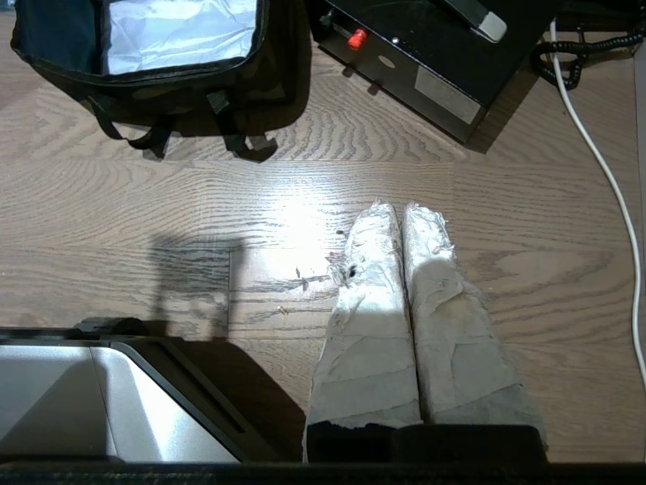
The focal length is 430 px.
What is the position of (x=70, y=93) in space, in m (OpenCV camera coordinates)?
(-0.312, -0.186, 0.567)

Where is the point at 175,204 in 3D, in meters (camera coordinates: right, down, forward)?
(-0.217, -0.056, 0.664)

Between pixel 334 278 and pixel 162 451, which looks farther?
pixel 334 278

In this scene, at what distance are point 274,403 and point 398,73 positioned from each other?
48.4 cm

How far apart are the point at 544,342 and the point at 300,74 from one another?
0.535 metres

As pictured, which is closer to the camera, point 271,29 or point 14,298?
point 271,29

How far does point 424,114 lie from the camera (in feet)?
2.052

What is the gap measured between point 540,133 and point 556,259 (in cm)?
19.1

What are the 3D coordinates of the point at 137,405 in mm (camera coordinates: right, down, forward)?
(-168, 149, 409)

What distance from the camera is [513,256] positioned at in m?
0.605

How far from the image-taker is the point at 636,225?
23.33 inches

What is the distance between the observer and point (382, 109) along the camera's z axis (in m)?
0.651

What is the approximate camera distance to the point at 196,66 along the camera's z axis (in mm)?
510

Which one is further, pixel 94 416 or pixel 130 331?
pixel 130 331

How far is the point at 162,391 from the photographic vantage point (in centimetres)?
40.5

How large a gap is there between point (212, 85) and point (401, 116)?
27.3 cm

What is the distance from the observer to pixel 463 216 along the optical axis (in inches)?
24.39

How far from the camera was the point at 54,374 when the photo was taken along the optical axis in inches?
16.39

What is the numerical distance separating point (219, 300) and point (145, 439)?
0.252m

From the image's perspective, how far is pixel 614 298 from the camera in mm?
585

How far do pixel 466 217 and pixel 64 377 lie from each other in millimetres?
515
